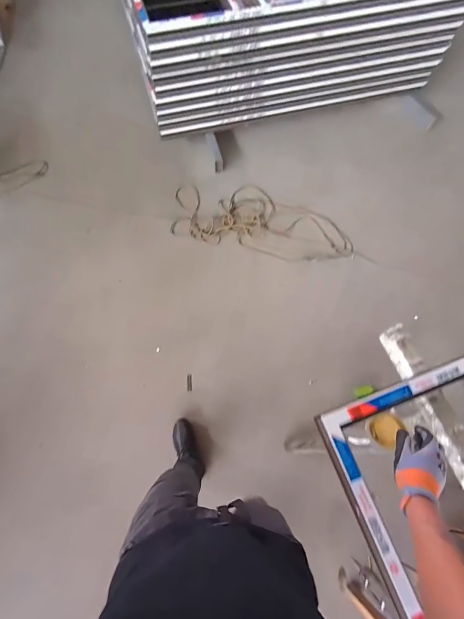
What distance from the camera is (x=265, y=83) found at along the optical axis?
6.191ft

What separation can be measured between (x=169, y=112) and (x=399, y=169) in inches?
65.89

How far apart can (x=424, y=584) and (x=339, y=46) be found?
246.9 cm

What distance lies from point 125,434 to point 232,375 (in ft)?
1.991

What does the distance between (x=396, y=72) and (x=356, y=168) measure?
2.077 feet

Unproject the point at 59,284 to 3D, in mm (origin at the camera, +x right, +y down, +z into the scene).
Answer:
(-1067, -150, 1866)

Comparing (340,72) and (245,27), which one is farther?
(340,72)

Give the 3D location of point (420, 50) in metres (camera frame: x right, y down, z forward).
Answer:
(1.233, -1.689, 1.997)

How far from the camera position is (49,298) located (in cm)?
182.0

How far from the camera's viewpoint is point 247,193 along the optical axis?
6.373 feet

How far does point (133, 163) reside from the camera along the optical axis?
209.2 cm

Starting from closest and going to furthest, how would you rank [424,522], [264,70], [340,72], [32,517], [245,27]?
1. [424,522]
2. [32,517]
3. [245,27]
4. [264,70]
5. [340,72]

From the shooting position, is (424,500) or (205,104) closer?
(424,500)

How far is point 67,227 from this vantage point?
195.3 cm

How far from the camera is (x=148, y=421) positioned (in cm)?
150.1

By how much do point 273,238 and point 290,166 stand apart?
2.387 ft

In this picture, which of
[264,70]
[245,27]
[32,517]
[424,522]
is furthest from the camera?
[264,70]

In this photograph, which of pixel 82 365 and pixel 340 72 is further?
pixel 340 72

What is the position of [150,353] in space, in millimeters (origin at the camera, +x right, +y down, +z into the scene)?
(-437, 238, 1613)

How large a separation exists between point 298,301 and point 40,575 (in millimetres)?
1510

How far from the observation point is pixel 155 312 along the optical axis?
5.545 feet

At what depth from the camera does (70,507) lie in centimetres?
134.6

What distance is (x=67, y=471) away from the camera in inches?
56.73
